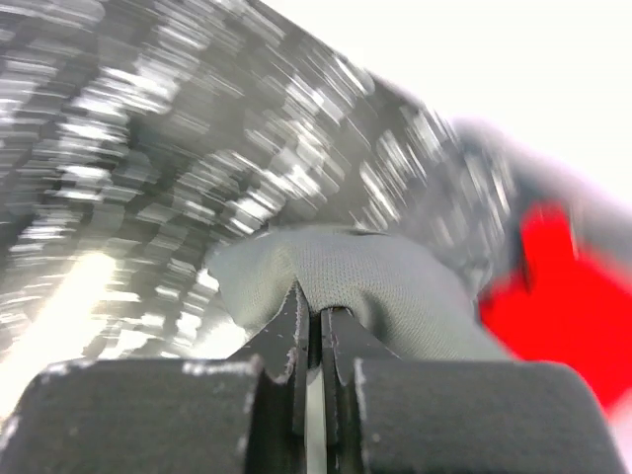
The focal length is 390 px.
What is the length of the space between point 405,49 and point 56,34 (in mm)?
434

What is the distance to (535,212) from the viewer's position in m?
0.552

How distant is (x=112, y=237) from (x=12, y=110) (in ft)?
0.639

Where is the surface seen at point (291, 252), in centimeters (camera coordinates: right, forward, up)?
(-1.1, 15.0, -0.4)

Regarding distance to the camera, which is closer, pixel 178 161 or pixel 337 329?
pixel 337 329

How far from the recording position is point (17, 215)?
436 mm

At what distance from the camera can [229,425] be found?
0.031m

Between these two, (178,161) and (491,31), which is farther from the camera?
(178,161)

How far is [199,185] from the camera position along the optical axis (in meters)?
0.477

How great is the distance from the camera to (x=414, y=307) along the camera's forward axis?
14.5cm

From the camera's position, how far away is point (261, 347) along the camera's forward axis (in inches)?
3.40

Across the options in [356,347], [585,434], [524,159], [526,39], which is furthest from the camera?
[524,159]

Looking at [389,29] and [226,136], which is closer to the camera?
[389,29]

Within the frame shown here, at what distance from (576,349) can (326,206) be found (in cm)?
33.7

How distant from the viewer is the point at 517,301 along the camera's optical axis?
19.58 inches

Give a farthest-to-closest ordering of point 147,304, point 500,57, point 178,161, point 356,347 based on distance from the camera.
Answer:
1. point 178,161
2. point 147,304
3. point 500,57
4. point 356,347

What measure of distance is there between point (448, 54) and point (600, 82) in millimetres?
154

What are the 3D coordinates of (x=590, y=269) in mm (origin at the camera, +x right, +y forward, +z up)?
(359, 508, -37)

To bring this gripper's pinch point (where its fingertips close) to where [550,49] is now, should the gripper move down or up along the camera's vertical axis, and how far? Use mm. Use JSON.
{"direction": "up", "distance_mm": 202}

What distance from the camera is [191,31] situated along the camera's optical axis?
509 mm

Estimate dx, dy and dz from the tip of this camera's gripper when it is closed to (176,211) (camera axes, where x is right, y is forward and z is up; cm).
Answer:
(-17.2, 31.8, 5.5)

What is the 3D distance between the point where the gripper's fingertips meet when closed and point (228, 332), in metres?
0.334

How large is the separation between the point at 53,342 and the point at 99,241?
11.9 cm

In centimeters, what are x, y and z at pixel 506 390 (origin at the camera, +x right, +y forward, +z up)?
(1.6, 3.2, -1.3)

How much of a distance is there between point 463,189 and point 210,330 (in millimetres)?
383

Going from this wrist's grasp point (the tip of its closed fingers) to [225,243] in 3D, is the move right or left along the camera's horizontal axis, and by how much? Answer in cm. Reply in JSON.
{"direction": "left", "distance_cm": 11.3}

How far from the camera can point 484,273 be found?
522mm
